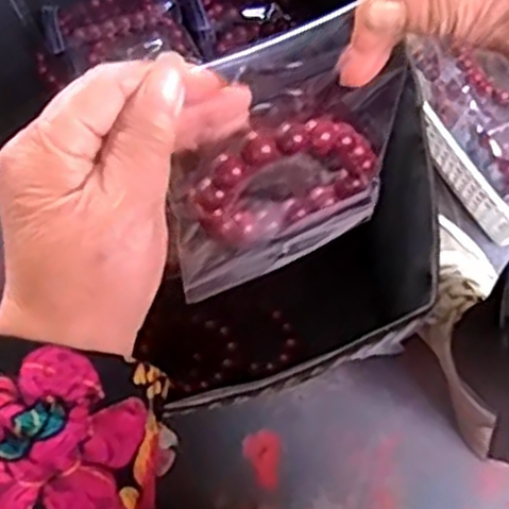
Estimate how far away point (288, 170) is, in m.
0.35
